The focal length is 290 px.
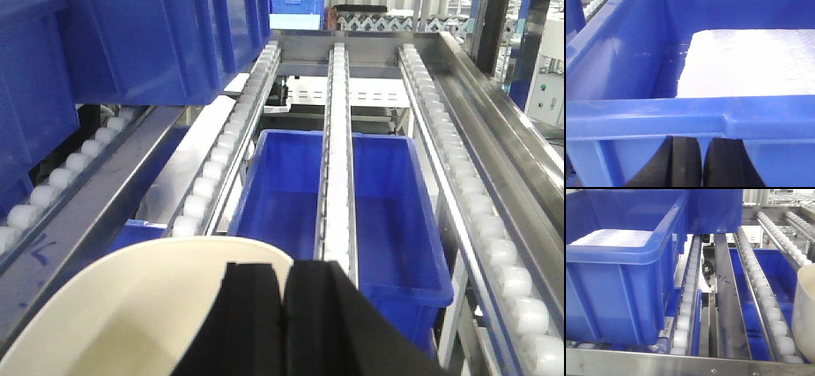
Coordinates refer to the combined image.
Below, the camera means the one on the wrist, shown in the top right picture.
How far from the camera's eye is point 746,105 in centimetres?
14.1

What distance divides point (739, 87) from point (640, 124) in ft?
0.668

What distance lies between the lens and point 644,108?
145mm

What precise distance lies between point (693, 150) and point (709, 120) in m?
0.036

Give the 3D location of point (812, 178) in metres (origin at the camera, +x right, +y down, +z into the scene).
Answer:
(0.075, 0.052, 0.179)

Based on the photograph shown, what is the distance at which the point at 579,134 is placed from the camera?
14.9 cm

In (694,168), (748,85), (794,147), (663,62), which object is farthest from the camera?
(663,62)

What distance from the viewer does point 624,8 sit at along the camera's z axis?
317 millimetres

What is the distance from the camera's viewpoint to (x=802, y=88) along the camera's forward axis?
0.321 meters

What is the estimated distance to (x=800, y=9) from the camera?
569mm

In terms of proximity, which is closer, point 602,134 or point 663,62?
point 602,134

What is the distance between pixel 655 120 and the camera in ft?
0.459

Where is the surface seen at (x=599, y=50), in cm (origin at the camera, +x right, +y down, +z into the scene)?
(-7.4, -3.5, 24.0)

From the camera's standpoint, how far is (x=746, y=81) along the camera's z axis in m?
0.339

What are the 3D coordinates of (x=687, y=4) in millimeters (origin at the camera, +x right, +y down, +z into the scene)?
(-6, -172, 568)

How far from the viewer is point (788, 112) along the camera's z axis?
0.447 ft

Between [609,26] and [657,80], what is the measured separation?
0.706 feet

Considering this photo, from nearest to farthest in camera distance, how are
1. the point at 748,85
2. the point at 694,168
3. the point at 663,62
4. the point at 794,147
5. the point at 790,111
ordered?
the point at 694,168, the point at 790,111, the point at 794,147, the point at 748,85, the point at 663,62

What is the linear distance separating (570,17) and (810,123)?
47.9cm

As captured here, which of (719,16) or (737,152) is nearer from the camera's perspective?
(737,152)

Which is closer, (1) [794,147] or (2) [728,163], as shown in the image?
(2) [728,163]

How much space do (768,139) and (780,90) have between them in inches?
7.72

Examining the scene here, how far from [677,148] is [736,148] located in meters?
0.021
